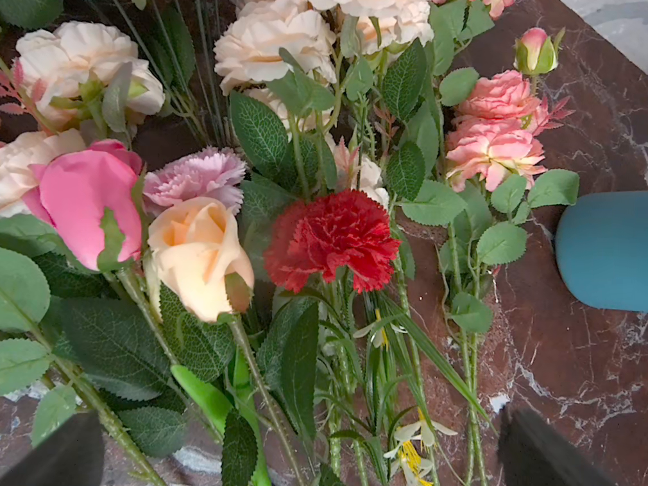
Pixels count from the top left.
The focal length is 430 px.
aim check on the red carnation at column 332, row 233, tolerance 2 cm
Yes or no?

no

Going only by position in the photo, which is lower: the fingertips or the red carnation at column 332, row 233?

the fingertips

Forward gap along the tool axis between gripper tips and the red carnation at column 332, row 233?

approx. 12.7 cm

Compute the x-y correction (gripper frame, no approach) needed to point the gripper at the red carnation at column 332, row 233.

right by 1.6 cm, then down by 3.1 cm

